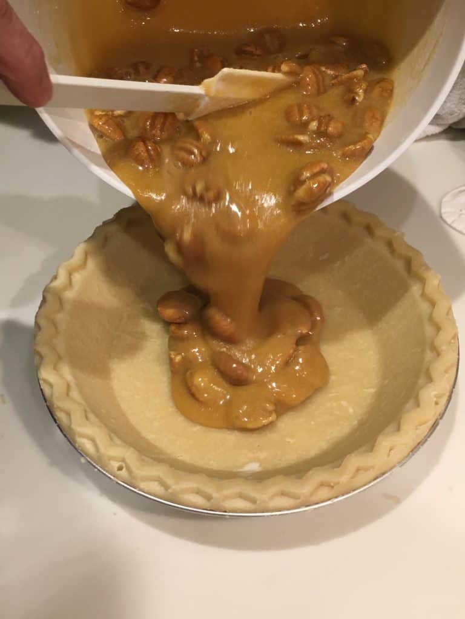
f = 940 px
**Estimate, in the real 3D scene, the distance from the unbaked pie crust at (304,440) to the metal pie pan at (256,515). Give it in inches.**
3.3 inches

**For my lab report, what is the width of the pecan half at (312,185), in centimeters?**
1.8 centimeters

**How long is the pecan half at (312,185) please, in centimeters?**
2.9 centimeters

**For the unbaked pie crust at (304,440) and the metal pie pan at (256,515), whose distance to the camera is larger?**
The unbaked pie crust

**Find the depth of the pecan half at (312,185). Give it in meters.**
0.477 meters

